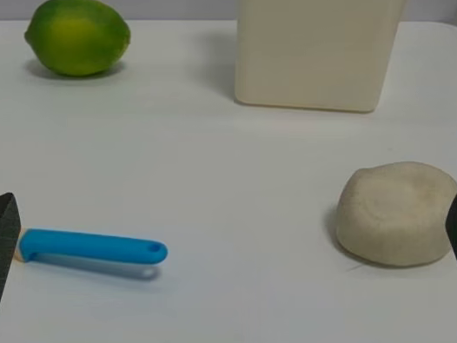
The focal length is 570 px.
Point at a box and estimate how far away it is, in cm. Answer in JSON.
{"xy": [321, 23], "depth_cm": 38.1}
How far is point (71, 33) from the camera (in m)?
0.45
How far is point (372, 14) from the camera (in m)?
0.37
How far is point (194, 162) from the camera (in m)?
0.38
